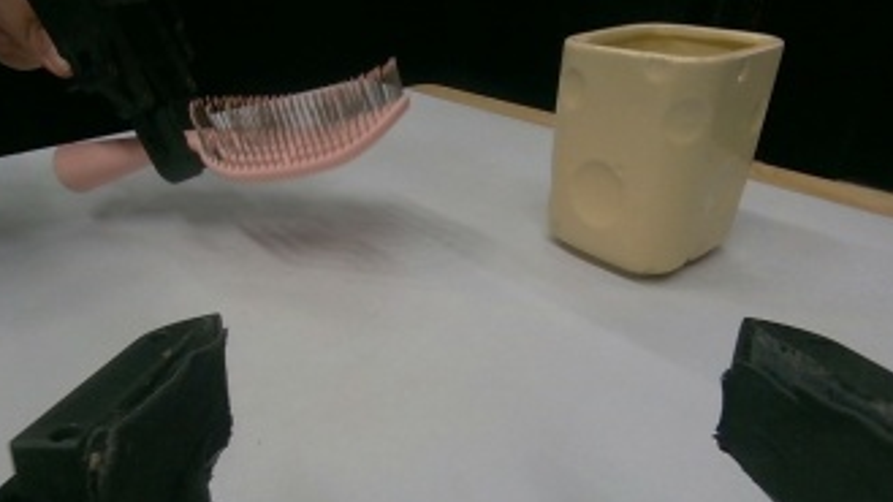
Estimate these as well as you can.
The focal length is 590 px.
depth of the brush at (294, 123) 31.3 centimetres.
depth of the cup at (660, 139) 26.4 centimetres.
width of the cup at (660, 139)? 9.8 centimetres.
